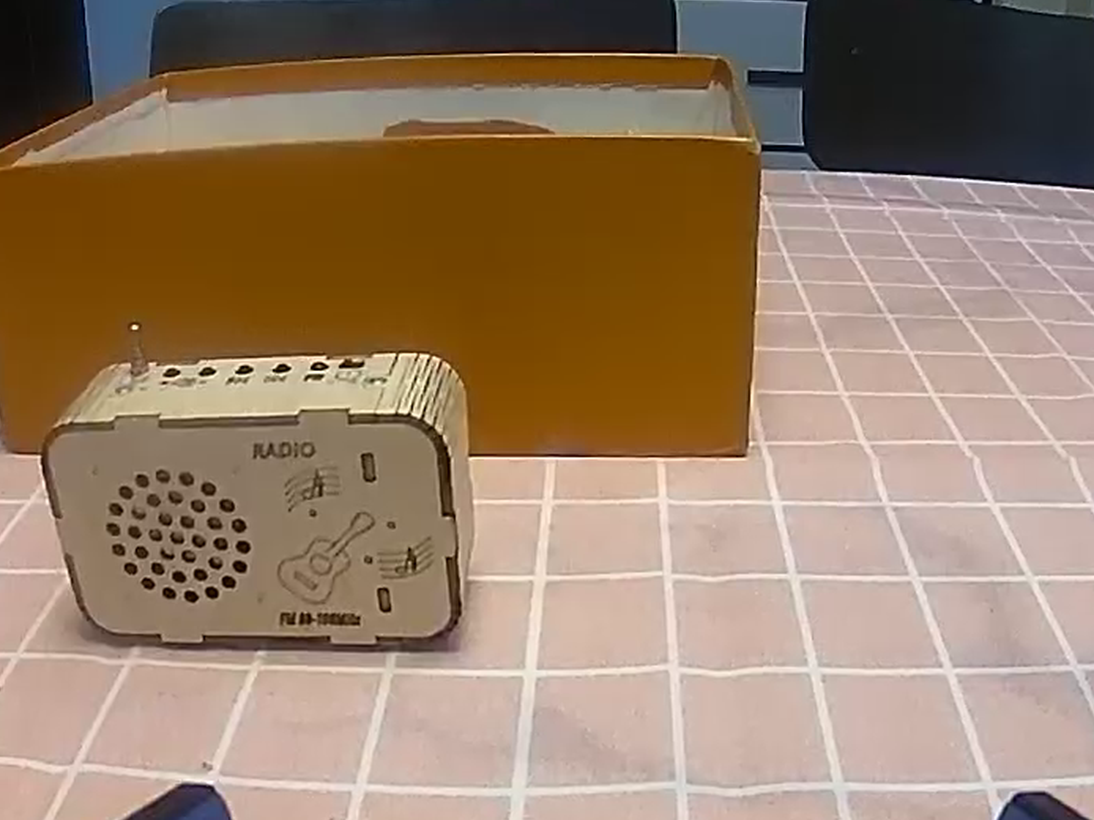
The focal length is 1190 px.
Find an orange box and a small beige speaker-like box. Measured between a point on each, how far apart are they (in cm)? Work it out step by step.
Orange box: pixel (535, 219), depth ≈ 36.3 cm
Small beige speaker-like box: pixel (219, 497), depth ≈ 28.8 cm
Offset in the image plane ≈ 11.6 cm
Depth offset = 36.3 − 28.8 = 7.5 cm
Total distance = √(offset in the image plane² + depth offset²) = √(11.6² + 7.5²) = 13.8 cm
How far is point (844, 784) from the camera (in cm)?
26.9
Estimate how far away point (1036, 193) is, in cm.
75.9
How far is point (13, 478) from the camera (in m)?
0.399
